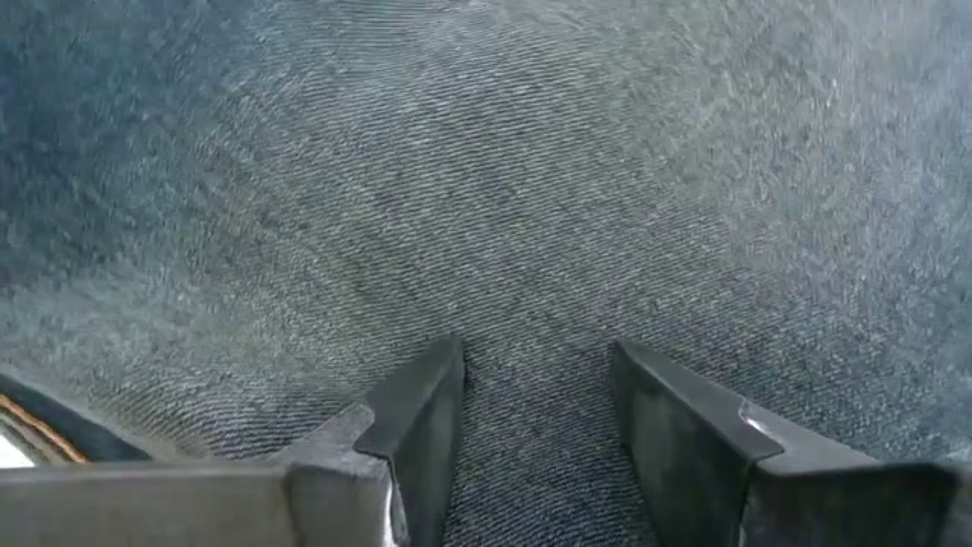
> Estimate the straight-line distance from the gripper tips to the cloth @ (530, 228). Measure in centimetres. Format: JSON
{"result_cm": 3.3}
